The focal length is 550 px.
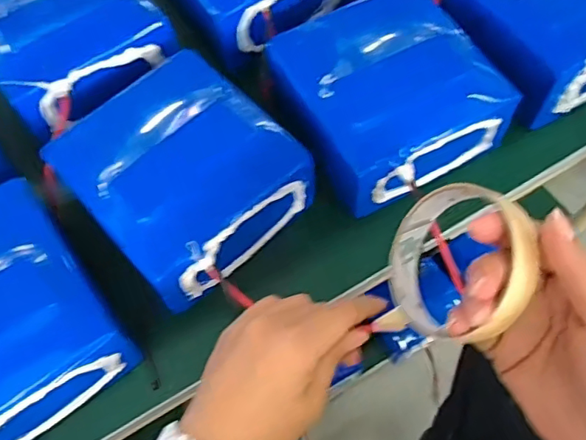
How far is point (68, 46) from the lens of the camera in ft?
1.530

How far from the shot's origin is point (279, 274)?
0.457 metres

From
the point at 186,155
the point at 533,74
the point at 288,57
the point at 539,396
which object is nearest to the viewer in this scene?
the point at 539,396

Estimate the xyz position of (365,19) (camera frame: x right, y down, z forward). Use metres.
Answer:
(0.057, -0.157, 0.429)

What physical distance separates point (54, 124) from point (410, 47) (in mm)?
293

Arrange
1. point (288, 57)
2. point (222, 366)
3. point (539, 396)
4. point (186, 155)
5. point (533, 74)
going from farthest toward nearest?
point (533, 74), point (288, 57), point (186, 155), point (222, 366), point (539, 396)

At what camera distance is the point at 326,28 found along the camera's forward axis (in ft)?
1.425

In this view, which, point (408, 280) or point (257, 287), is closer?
point (408, 280)

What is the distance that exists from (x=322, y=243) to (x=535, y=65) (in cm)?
25.1

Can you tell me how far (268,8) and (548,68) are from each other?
25.3 centimetres

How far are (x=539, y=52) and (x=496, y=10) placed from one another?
0.054 m

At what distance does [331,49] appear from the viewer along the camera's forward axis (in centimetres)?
43.2

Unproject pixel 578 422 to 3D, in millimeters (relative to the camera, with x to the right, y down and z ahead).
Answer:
(135, 96, 259)

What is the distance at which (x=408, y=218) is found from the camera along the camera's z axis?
1.042ft

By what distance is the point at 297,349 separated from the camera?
0.960 ft

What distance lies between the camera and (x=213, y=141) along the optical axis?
1.289 feet

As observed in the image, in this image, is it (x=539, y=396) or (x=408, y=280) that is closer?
(x=539, y=396)

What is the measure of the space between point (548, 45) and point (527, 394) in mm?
335

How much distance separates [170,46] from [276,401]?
1.030 ft

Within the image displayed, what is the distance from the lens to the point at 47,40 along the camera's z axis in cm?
45.9

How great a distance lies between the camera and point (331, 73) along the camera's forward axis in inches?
16.94

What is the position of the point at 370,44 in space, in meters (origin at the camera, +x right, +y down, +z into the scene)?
(0.060, -0.136, 0.425)

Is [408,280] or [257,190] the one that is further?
[257,190]
